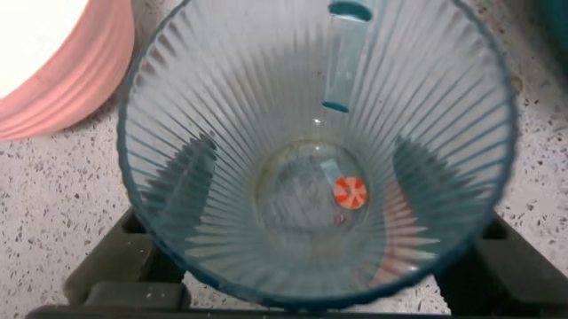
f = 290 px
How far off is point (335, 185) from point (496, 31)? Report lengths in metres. around 0.142 m
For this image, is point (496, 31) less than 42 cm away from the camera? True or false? true
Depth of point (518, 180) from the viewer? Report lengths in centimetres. around 15.0 cm
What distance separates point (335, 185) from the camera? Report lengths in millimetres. around 152 mm
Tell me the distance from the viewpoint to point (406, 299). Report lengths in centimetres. around 14.3 cm
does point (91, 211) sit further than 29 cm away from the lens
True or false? false
